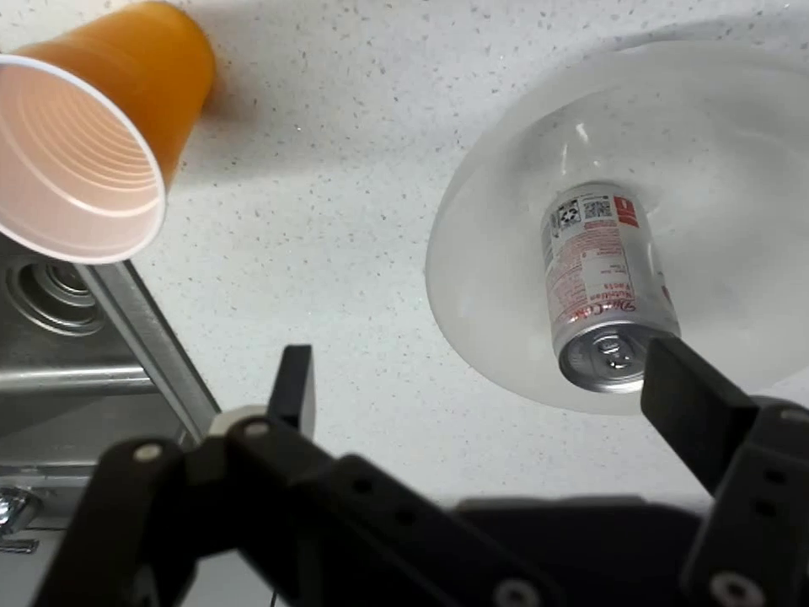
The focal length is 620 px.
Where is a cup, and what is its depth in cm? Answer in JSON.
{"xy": [64, 115], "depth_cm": 26.5}
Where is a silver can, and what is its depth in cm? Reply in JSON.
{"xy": [607, 293], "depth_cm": 28.4}
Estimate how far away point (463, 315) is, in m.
0.346
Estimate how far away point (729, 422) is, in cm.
12.6
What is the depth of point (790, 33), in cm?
28.3
